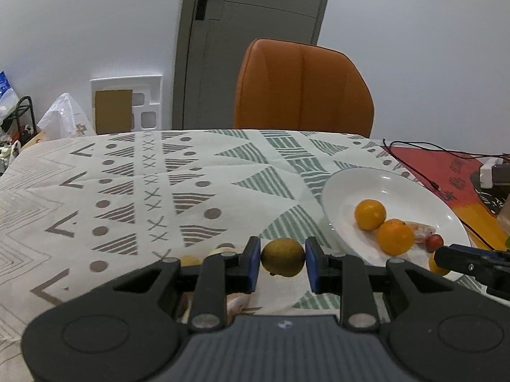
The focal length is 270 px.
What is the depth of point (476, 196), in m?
0.487
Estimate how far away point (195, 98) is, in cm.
153.8
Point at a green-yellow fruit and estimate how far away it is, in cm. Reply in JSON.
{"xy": [282, 254], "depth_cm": 12.8}
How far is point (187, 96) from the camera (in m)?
1.511
